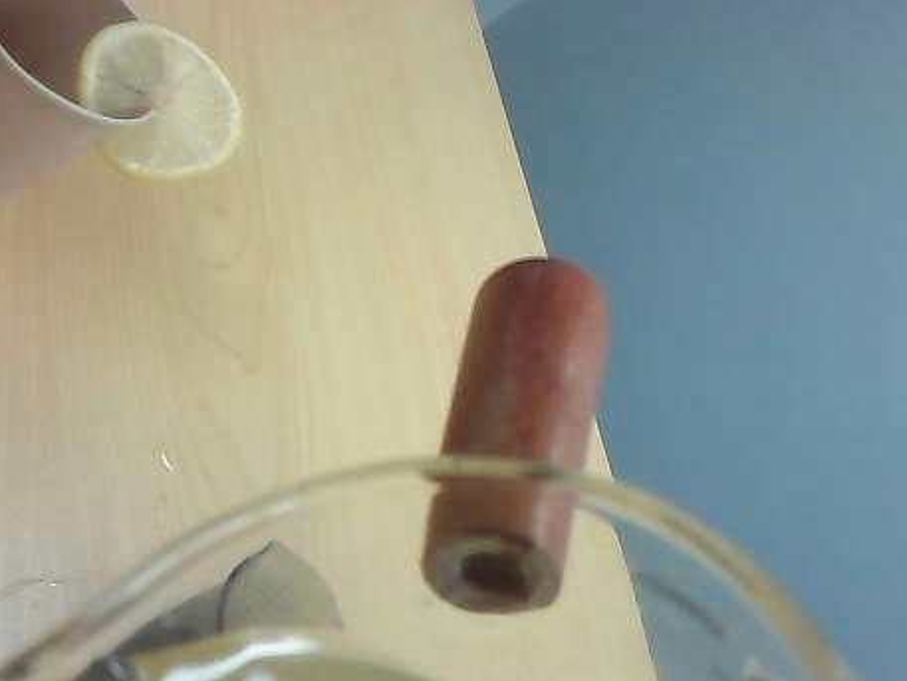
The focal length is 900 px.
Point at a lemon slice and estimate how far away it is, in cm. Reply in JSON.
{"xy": [163, 98], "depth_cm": 33.0}
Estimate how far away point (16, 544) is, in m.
0.311
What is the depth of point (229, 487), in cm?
40.2
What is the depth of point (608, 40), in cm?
231.8
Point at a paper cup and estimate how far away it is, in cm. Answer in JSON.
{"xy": [8, 70], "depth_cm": 28.0}
